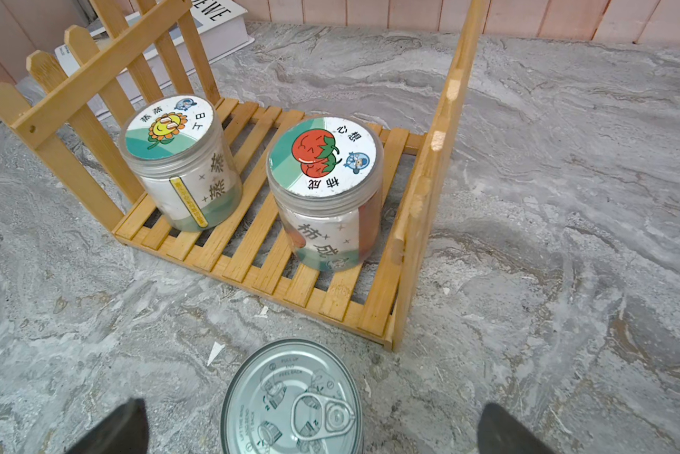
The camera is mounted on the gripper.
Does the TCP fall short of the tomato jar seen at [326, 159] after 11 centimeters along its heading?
Yes.
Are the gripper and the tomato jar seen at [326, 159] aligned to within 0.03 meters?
Yes.
